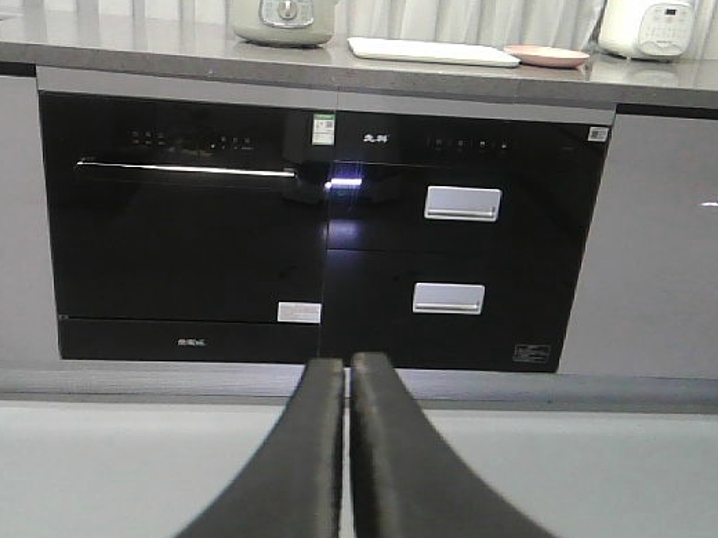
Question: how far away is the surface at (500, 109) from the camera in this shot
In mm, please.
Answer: It's roughly 1408 mm from the lens.

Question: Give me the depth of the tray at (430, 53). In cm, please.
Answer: Close to 158.2 cm.

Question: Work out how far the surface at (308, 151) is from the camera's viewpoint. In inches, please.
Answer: 55.5 in.

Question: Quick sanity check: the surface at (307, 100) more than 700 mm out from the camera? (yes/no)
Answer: yes

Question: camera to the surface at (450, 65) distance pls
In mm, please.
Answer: Roughly 1457 mm.

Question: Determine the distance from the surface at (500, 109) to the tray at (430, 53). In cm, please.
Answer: Just about 27.8 cm.

